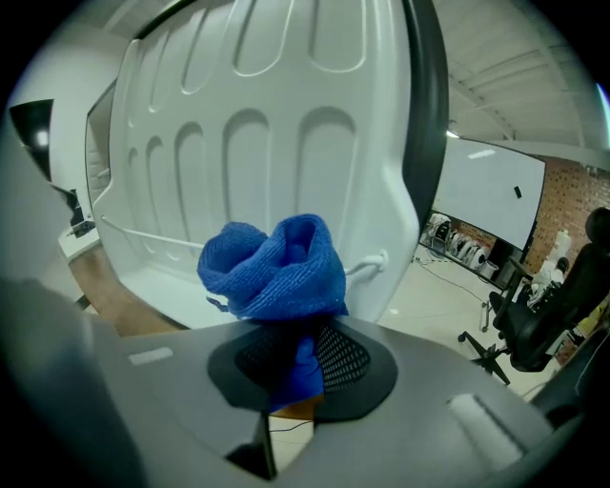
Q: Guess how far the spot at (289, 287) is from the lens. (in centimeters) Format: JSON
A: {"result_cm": 7}
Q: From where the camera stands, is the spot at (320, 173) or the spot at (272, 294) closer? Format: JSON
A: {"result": "spot at (272, 294)"}
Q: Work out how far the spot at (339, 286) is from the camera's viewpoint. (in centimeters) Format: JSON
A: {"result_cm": 9}
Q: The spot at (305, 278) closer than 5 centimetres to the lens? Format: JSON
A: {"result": false}
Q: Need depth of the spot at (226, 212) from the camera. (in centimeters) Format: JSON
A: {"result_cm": 11}
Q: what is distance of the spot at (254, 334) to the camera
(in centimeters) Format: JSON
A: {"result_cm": 7}
